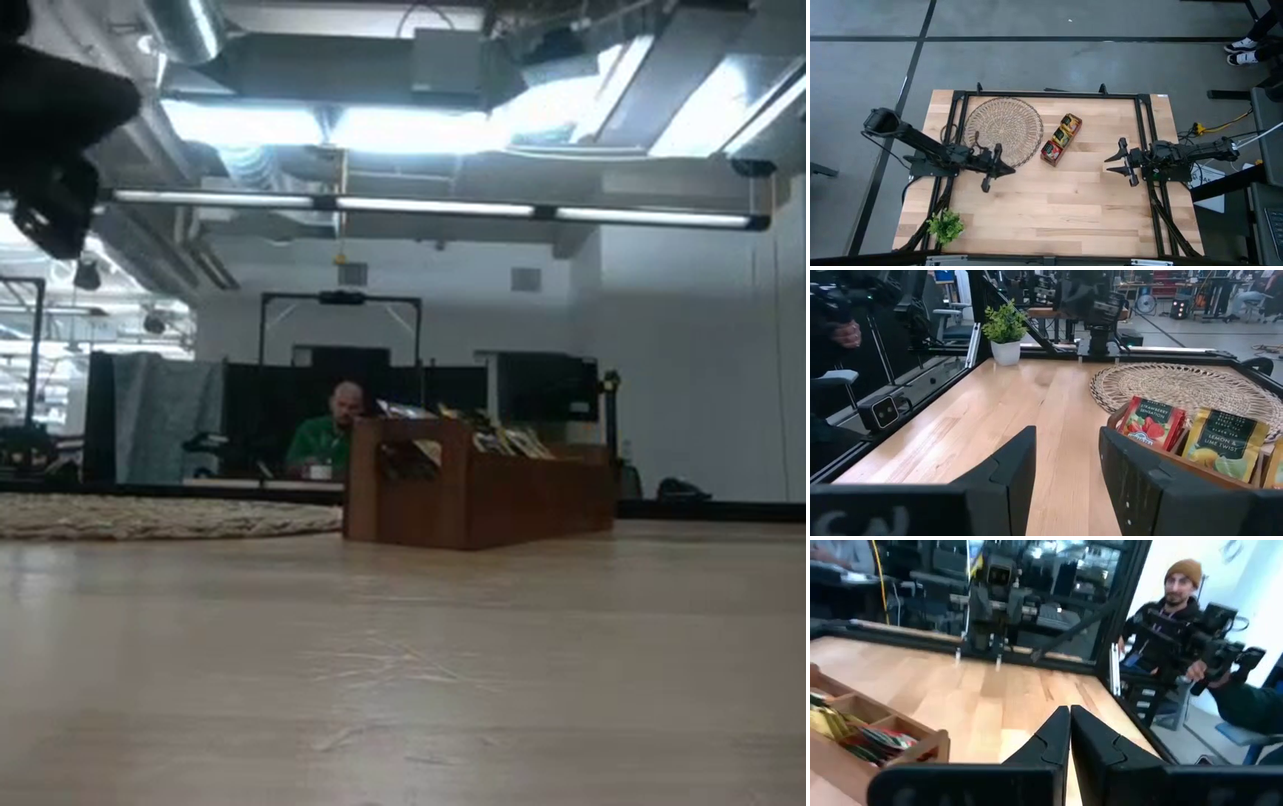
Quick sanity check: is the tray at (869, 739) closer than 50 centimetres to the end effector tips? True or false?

true

